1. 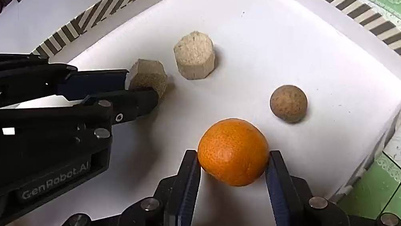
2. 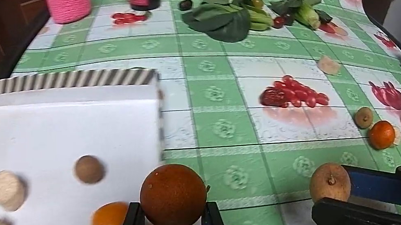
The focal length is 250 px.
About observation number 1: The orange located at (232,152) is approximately 3 cm in width.
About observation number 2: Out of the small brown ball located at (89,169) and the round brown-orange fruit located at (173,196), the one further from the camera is the small brown ball.
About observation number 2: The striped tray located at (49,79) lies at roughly 23 cm from the camera.
